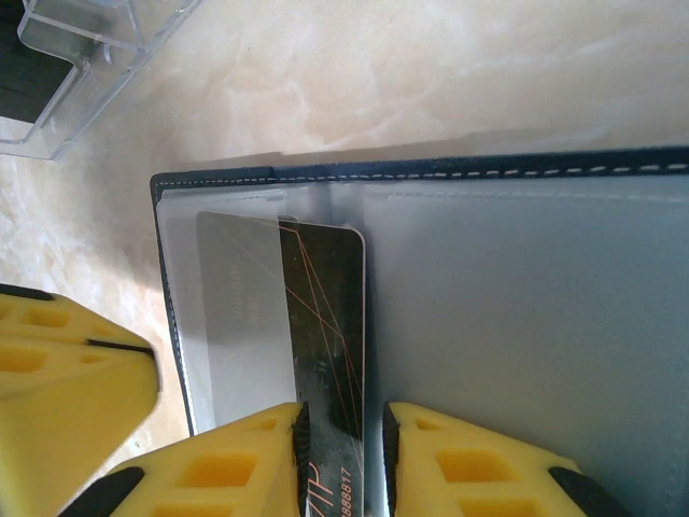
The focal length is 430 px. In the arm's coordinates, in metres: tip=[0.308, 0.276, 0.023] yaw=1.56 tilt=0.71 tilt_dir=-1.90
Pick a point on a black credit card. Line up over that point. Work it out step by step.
Black credit card: at (322, 323)
Spot straight below the gripper: (359, 413)
Gap right in the image ≈ -0.011 m
Gap up in the image ≈ 0.020 m
Image right, in the arm's axes = (cos(yaw), sin(yaw)) = (cos(1.56), sin(1.56)) = (0.011, 1.000)
Image up, in the arm's axes = (-sin(yaw), cos(yaw)) = (-1.000, 0.011)
Move = gap right × image right + gap up × image up = -0.011 × (0.011, 1.000) + 0.020 × (-1.000, 0.011) = (-0.020, -0.011) m
Goal = tip + move = (0.308, 0.276) + (-0.020, -0.011) = (0.288, 0.265) m
Distance to move = √((-0.020)² + (-0.011)²) = 0.023 m
Lined up before moving (within 0.02 m)? 0.023 ≥ 0.02, so no
